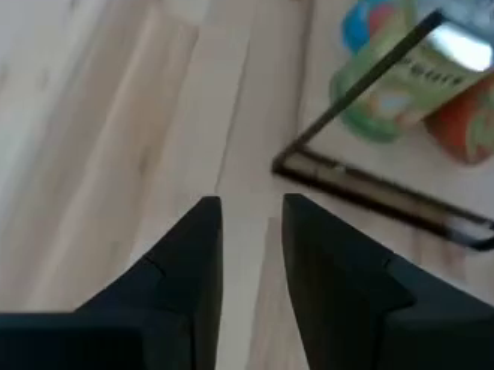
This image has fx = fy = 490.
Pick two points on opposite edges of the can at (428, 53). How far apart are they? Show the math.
True span ≈ 11.1 cm
Endpoints: (352, 130), (476, 6)
Span in the image = √((476 - 352)² + (130 - 6)²) = 175 px
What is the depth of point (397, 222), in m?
0.39
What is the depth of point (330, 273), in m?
0.07
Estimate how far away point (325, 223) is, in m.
0.09
